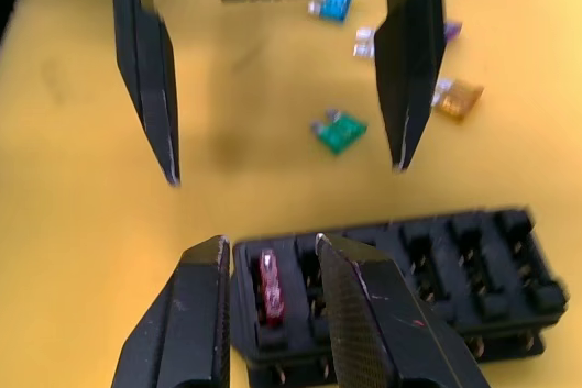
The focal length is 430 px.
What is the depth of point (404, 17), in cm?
13.5
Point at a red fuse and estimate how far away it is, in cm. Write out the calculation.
Position in the image: (273, 299)
Opposite edges: (265, 249), (277, 325)
Size in the image = √((277 - 265)² + (325 - 249)²) = 77 px
True size ≈ 2.3 cm
Distance = focal length × true size / size in the image = 430 × 2.3 / 77 = 12.8 cm
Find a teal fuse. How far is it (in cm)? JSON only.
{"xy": [343, 129], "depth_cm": 17.8}
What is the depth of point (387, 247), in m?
0.137
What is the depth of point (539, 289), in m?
0.124
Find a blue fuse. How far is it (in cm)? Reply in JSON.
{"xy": [329, 4], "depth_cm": 20.8}
